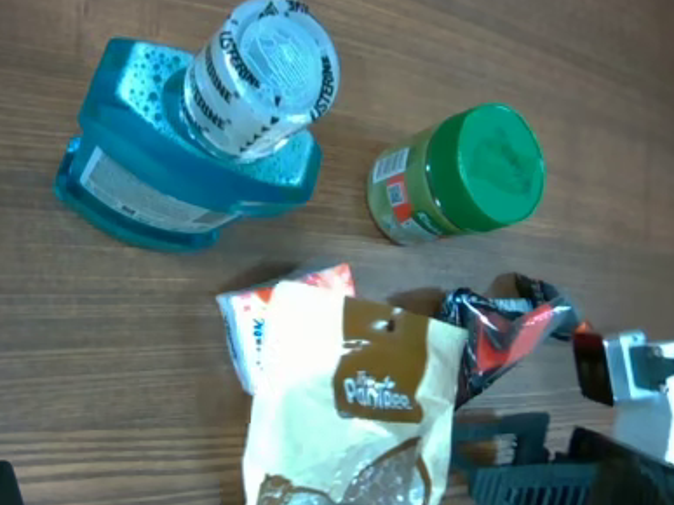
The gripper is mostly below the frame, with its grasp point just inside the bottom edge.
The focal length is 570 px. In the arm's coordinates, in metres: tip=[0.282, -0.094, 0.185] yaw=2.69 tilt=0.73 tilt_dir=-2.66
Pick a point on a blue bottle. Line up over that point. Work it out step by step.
Blue bottle: pixel (192, 159)
Spot straight below the gripper: (107, 399)
Gap right in the image ≈ -0.001 m
Gap up in the image ≈ 0.077 m
Image right, in the arm's axes = (cos(yaw), sin(yaw)) = (cos(2.69), sin(2.69)) = (-0.900, 0.436)
Image up, in the arm's axes = (-sin(yaw), cos(yaw)) = (-0.436, -0.900)
Move = gap right × image right + gap up × image up = -0.001 × (-0.900, 0.436) + 0.077 × (-0.436, -0.900) = (-0.033, -0.070) m
Goal = tip + move = (0.282, -0.094) + (-0.033, -0.070) = (0.249, -0.164) m
Length of the move = √((-0.033)² + (-0.070)²) = 0.077 m
Lined up already (within 0.02 m)? 0.077 ≥ 0.02, so no
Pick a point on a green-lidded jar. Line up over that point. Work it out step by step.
Green-lidded jar: pixel (455, 183)
Spot straight below the gripper: (107, 399)
Gap right in the image ≈ 0.152 m
Gap up in the image ≈ 0.110 m
Image right, in the arm's axes = (cos(yaw), sin(yaw)) = (cos(2.69), sin(2.69)) = (-0.900, 0.436)
Image up, in the arm's axes = (-sin(yaw), cos(yaw)) = (-0.436, -0.900)
Move = gap right × image right + gap up × image up = 0.152 × (-0.900, 0.436) + 0.110 × (-0.436, -0.900) = (-0.185, -0.033) m
Goal = tip + move = (0.282, -0.094) + (-0.185, -0.033) = (0.097, -0.127) m
Length of the move = √((-0.185)² + (-0.033)²) = 0.188 m
Lined up already (within 0.02 m)? 0.188 ≥ 0.02, so no
